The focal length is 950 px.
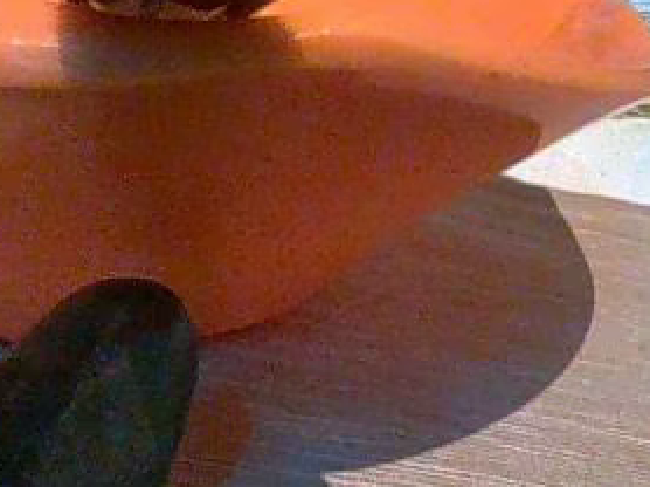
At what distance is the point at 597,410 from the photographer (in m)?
0.152

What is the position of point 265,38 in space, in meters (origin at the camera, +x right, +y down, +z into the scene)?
(-0.005, -0.017, 0.079)

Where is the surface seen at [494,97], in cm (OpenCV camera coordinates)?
(1.6, -1.4, 8.9)

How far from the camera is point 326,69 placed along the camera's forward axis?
7.9 cm

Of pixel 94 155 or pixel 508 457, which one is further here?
pixel 508 457

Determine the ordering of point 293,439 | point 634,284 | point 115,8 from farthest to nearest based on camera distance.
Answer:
point 634,284 > point 293,439 > point 115,8

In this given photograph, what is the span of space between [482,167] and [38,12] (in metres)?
0.049

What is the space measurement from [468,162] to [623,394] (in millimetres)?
76

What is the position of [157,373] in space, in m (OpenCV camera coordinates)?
(-0.016, 0.013, 0.093)

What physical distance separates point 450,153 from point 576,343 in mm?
88

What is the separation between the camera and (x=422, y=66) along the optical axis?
82 millimetres

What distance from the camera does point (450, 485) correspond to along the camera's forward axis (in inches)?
5.03

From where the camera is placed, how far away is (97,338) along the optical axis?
0.087m

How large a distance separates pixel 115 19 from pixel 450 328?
0.355 feet

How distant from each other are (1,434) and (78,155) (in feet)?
0.086

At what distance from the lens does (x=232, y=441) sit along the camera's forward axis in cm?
13.1

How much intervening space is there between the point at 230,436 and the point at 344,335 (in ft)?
0.122

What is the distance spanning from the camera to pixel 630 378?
16.5 centimetres

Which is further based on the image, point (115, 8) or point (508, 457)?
point (508, 457)

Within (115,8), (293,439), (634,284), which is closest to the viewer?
(115,8)

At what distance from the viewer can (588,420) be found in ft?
0.490

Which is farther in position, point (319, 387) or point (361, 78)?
point (319, 387)

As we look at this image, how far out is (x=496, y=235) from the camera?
22.3 centimetres
